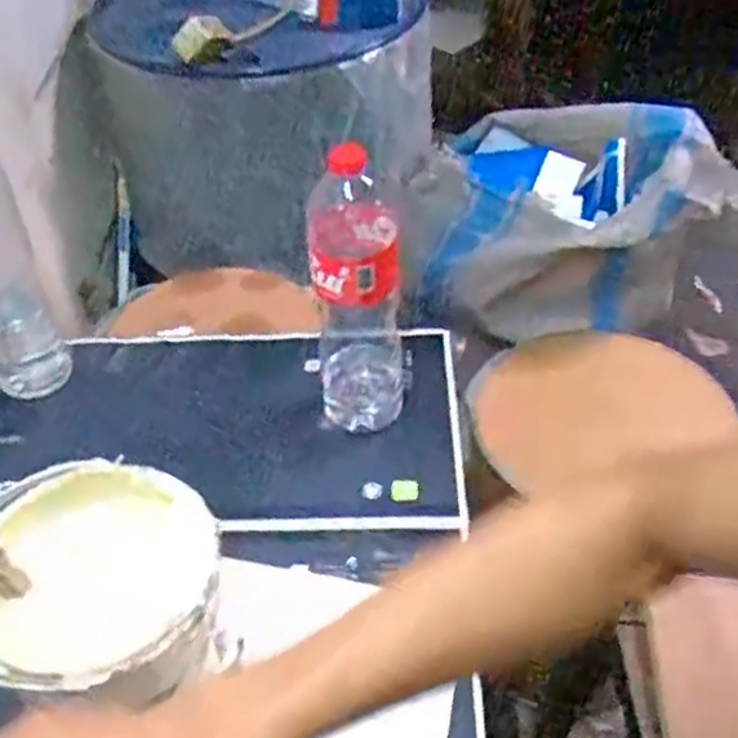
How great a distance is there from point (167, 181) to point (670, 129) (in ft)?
3.082

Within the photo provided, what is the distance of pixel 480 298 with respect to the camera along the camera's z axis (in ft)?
5.040

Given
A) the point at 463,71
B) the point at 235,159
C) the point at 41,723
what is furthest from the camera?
the point at 463,71

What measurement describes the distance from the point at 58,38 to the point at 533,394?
1092mm

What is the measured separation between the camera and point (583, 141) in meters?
1.659

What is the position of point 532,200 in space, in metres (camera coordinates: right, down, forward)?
(0.271, -0.280, 1.496)

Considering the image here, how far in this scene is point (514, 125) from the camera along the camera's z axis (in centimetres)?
169.4

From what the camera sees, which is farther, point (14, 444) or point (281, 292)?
point (281, 292)

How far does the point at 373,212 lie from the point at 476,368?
0.728m

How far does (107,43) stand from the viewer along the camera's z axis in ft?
5.215

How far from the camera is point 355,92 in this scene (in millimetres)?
1470

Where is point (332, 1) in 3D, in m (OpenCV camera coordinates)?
(-0.066, -0.656, 1.610)

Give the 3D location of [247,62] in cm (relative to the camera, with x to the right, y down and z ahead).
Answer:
(-20.0, -50.2, 146.7)

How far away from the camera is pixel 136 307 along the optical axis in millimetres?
1532

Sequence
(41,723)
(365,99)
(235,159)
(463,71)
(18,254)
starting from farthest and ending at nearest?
(463,71) → (235,159) → (365,99) → (18,254) → (41,723)

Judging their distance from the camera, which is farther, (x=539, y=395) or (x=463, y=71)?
(x=463, y=71)

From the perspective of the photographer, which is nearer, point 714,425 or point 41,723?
point 41,723

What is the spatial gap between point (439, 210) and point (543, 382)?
0.349 metres

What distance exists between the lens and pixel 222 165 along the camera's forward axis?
1.677 metres

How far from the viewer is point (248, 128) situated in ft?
5.202

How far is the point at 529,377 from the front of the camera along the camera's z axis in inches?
60.35

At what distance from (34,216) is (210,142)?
347 mm

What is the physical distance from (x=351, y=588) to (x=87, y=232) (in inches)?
47.61
